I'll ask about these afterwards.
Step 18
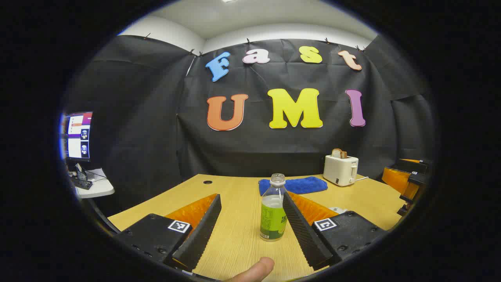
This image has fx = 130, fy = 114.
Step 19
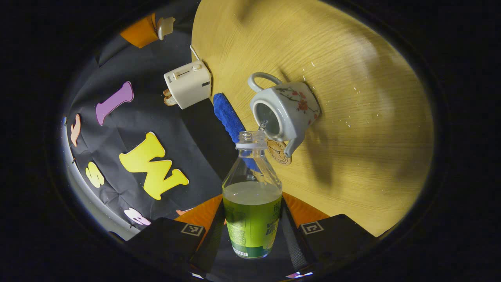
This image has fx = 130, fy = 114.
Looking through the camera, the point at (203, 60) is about 13.7 in away.
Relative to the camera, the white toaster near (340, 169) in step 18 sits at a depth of 18.2 in.
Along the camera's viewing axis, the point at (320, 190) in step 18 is 17.8 in out.
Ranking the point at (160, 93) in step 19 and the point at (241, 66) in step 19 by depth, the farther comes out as the point at (160, 93) in step 19.
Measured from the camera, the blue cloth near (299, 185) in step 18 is 20.2 in away.
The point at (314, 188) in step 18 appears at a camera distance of 18.4 in.
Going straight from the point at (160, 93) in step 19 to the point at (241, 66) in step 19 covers 19.0 in.
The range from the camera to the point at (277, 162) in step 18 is 27.6 in.
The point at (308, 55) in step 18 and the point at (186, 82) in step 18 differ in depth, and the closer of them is the point at (308, 55) in step 18.
